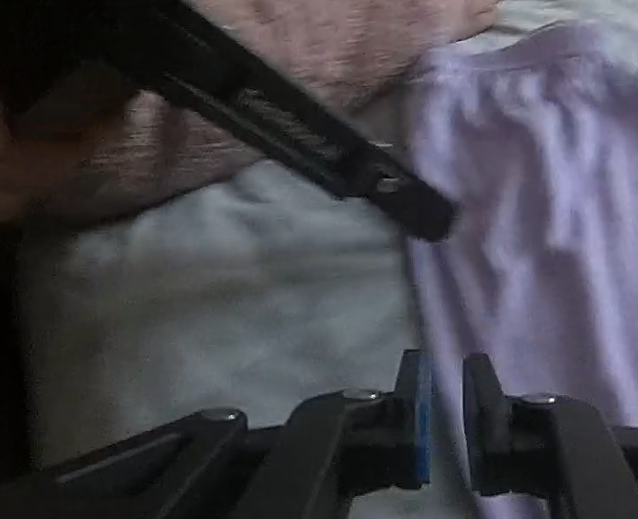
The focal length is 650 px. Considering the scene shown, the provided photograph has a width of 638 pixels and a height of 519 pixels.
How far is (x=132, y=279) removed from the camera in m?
0.24

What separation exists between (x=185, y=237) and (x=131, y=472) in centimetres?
18.9

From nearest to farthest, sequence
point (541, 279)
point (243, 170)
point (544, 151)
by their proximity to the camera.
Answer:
point (541, 279), point (544, 151), point (243, 170)

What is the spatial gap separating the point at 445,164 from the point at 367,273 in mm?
67

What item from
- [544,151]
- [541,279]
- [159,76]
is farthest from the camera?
[544,151]

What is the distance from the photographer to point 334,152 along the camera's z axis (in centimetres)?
17.1

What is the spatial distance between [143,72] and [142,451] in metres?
0.10

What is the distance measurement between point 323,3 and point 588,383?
8.30 inches

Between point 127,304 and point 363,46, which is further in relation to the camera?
point 363,46

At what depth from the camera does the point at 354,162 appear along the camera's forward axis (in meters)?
0.18

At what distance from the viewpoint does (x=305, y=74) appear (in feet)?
0.95

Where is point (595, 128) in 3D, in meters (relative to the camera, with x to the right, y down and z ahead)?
(0.126, -0.060, 0.277)

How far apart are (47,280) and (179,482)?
204 millimetres

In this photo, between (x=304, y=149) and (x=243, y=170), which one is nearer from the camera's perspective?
(x=304, y=149)

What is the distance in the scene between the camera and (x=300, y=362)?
20.6cm

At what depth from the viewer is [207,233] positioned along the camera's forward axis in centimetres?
26.0

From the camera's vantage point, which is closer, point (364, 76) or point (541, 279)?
point (541, 279)

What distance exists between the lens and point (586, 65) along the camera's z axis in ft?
0.96

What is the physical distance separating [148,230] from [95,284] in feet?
0.11

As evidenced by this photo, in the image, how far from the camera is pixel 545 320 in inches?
7.98

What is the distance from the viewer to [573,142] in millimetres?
267

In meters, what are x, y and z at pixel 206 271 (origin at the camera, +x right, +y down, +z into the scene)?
(-0.042, 0.005, 0.244)

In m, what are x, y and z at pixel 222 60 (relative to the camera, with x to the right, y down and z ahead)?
(-0.023, -0.045, 0.146)
